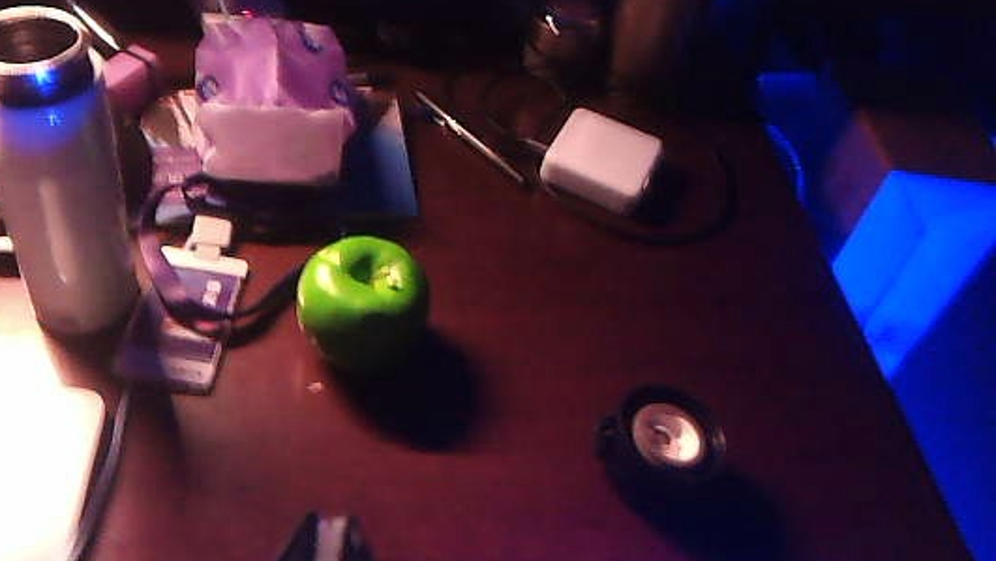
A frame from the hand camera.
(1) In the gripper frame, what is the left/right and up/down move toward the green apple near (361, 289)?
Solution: Left by 2.4 centimetres, down by 21.3 centimetres
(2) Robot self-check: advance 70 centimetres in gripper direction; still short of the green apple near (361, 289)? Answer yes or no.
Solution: No
